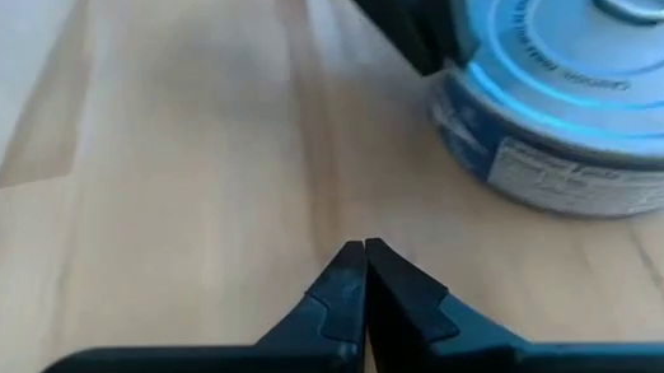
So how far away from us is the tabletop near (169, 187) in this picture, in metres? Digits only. 0.127
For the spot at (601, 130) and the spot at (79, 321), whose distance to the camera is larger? spot at (79, 321)
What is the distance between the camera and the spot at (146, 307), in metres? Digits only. 0.109
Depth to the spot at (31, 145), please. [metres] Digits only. 0.144
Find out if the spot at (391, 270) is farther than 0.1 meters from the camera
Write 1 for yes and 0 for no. 0
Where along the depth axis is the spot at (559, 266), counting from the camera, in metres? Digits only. 0.101
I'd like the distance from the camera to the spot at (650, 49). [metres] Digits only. 0.096
